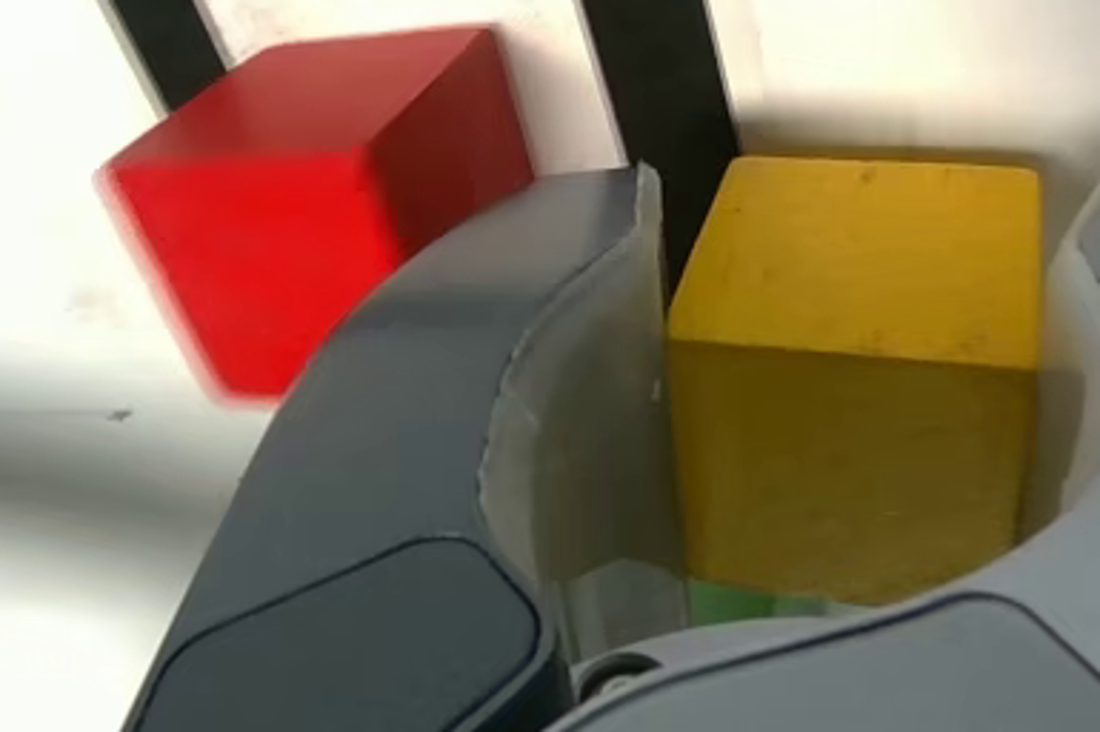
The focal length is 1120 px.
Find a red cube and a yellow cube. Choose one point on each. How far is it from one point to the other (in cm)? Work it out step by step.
Red cube: pixel (332, 155), depth: about 13.1 cm
Yellow cube: pixel (852, 338), depth: about 11.9 cm
Difference across the image: about 6.2 cm
Depth difference = 13.1 - 11.9 = 1.2 cm
Distance = sqrt(difference across the image^2 + depth difference^2) = sqrt(6.2^2 + 1.2^2) = 6.3 cm
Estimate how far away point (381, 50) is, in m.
0.159
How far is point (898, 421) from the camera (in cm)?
12.0
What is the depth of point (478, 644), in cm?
6.9
